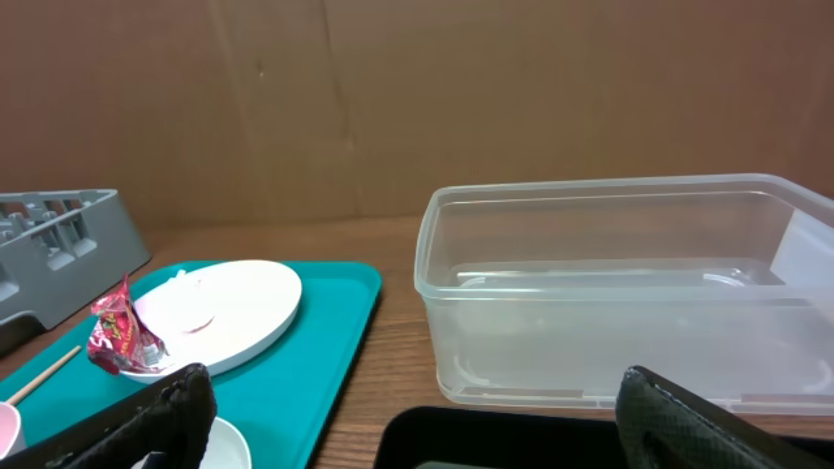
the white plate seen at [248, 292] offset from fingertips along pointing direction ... 12.8 in
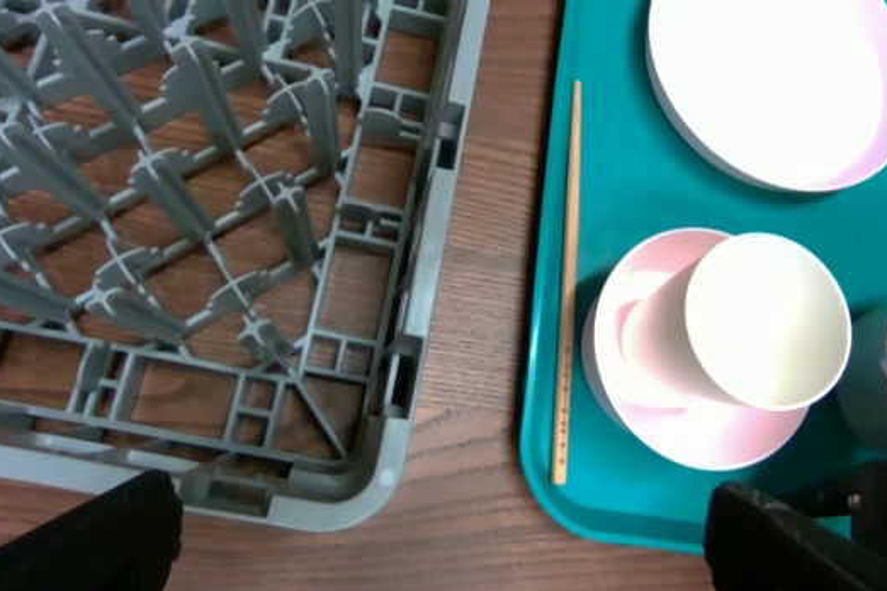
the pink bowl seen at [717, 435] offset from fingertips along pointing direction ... 5.9 in
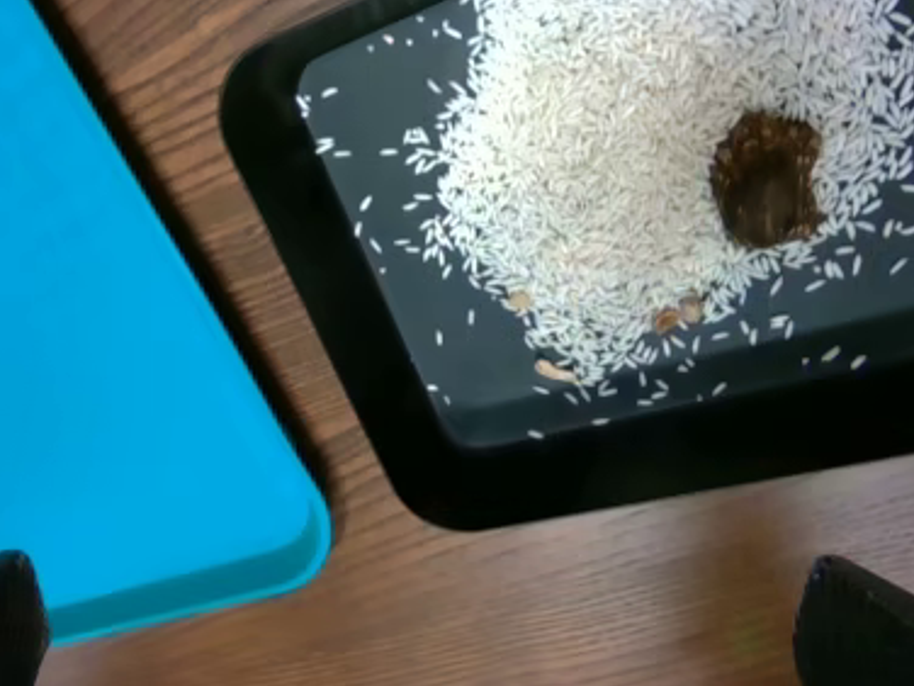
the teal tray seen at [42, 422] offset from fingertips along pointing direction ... 9.8 in
